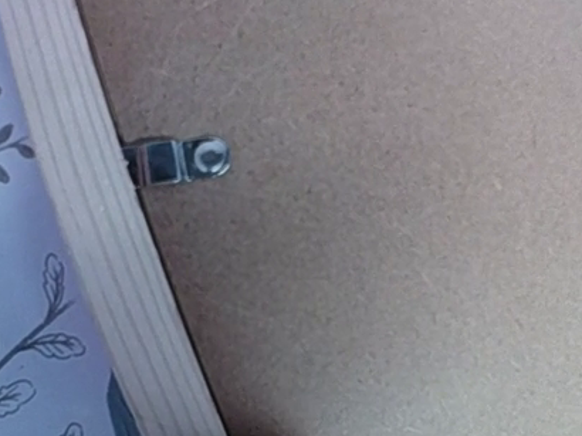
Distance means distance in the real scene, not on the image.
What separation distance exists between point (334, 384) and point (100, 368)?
1.98 inches

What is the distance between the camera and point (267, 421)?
97 millimetres

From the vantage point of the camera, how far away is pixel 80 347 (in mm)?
91

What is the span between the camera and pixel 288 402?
3.85 inches

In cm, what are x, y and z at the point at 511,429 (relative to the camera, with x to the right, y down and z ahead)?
(6.1, 5.5, 11.3)

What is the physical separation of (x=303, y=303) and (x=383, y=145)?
3.8cm

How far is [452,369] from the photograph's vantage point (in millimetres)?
107

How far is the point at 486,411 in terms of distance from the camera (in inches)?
4.34

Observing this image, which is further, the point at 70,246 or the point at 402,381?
the point at 402,381

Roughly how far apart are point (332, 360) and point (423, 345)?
22 millimetres

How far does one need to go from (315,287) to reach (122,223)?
42mm

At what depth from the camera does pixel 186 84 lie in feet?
0.313

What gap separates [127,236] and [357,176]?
0.049 m

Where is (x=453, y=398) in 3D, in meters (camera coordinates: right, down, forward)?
(0.040, 0.043, 0.108)

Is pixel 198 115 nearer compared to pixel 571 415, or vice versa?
pixel 198 115

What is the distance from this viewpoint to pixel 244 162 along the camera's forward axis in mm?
97

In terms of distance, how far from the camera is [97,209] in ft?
0.266

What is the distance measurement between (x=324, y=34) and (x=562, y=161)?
0.073 meters

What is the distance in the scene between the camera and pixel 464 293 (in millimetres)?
109

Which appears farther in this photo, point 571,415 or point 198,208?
point 571,415

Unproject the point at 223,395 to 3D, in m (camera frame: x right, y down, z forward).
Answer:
(-0.014, 0.037, 0.095)
